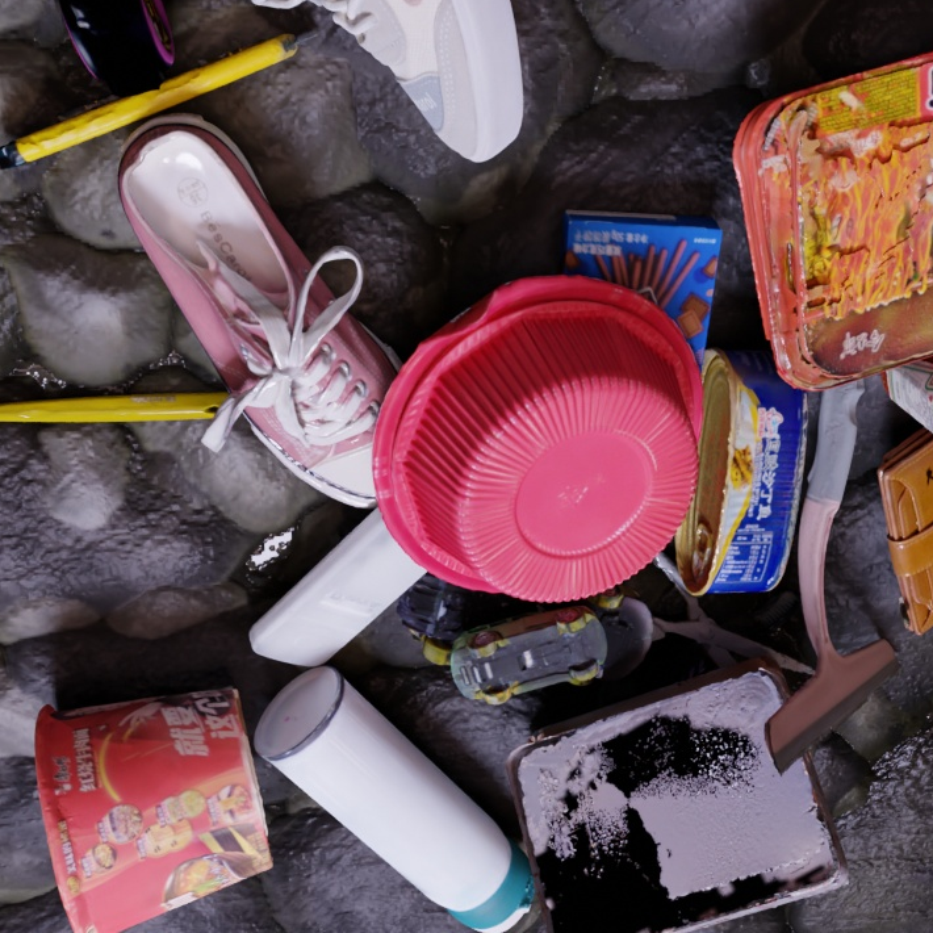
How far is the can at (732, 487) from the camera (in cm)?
70.6
